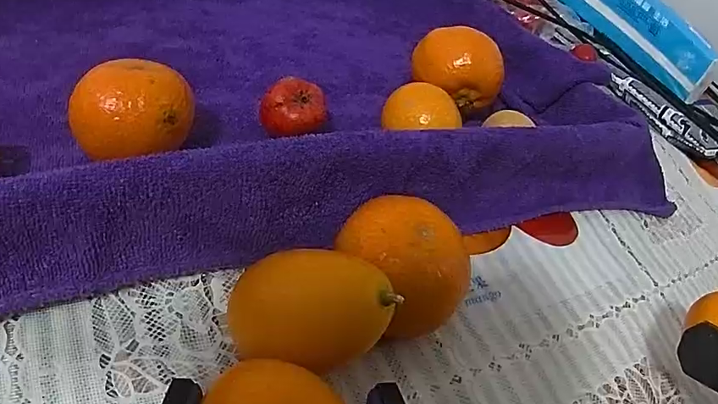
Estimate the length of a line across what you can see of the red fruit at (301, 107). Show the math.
True size ≈ 2.4 cm
Opposite edges: (259, 107), (326, 107)
Apparent size = 326 - 259 = 67 px
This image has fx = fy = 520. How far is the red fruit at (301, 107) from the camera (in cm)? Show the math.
Depth = focal length · true size / apparent size = 520 · 2.4 / 67 = 18.6 cm
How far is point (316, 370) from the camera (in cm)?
12.1
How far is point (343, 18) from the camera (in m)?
0.290
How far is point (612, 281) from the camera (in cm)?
18.6
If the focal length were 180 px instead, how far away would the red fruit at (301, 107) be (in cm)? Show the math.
Depth = focal length · true size / apparent size = 180 · 2.4 / 67 = 6.4 cm
